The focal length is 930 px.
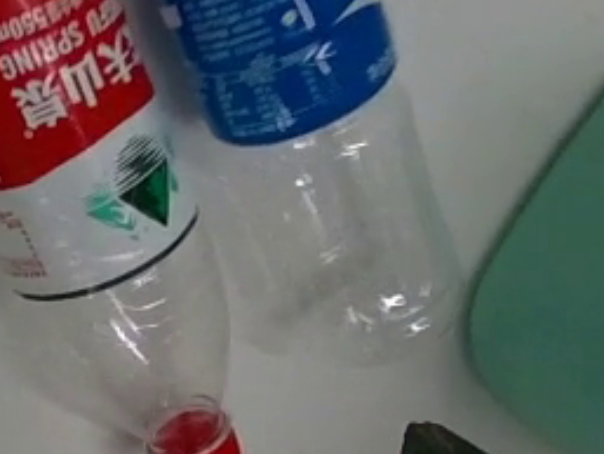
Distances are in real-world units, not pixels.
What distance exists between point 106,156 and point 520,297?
0.216 meters

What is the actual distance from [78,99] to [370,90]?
0.091m

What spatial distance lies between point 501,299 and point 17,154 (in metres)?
0.239

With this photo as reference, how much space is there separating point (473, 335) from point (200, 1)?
0.217 metres

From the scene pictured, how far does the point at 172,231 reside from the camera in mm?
271

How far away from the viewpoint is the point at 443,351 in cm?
42.6

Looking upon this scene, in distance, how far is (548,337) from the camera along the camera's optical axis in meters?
0.385

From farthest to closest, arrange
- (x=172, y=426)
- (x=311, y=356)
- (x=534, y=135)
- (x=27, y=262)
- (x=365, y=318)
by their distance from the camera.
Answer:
(x=534, y=135)
(x=311, y=356)
(x=365, y=318)
(x=172, y=426)
(x=27, y=262)

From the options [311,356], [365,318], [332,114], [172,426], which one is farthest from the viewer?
[311,356]

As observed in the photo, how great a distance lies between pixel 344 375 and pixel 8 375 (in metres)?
0.149

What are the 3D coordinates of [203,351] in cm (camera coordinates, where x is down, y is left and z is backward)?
(4.1, 3.3, -30.4)

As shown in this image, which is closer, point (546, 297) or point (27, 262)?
point (27, 262)

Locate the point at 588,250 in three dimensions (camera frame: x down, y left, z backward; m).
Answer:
(0.010, -0.113, -0.387)

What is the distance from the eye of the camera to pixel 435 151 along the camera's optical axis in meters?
0.392

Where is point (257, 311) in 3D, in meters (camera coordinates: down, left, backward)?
(0.034, 0.018, -0.365)

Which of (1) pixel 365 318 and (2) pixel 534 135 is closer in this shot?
(1) pixel 365 318

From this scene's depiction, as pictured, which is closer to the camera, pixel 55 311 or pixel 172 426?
pixel 55 311

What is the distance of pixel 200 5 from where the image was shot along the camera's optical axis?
10.64 inches

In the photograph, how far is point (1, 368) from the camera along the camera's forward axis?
1.024ft

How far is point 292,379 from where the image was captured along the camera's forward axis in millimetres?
384

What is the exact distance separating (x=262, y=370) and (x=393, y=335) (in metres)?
0.059

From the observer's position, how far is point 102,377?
289 millimetres

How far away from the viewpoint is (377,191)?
1.023 ft
